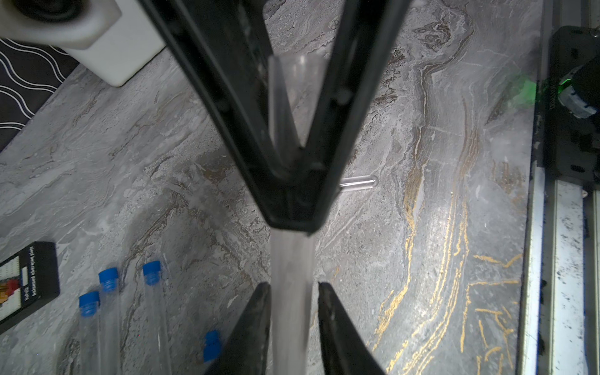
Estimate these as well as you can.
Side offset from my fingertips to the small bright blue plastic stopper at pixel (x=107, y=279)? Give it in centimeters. Around 20.7 centimeters left.
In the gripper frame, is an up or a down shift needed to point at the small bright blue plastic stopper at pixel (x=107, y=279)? Go down.
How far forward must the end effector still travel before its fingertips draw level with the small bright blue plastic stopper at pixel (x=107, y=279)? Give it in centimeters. About 9.6 centimeters, forward only.
